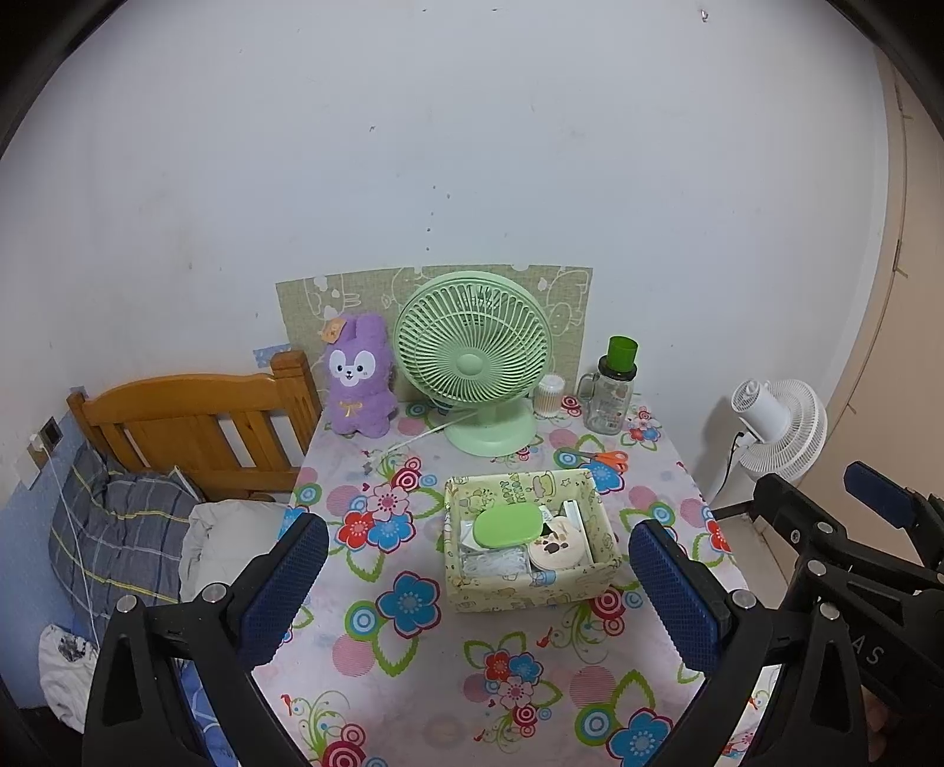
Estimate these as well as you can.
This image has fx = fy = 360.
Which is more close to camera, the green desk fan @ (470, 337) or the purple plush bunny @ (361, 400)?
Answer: the green desk fan
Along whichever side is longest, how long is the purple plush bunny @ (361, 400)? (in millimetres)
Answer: about 221 millimetres
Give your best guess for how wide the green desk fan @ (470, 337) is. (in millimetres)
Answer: about 216 millimetres
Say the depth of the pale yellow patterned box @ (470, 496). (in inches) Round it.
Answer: about 19 inches
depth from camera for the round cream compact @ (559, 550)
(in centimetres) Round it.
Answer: about 42 centimetres
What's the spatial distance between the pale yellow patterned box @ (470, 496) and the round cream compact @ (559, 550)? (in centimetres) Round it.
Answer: about 14 centimetres
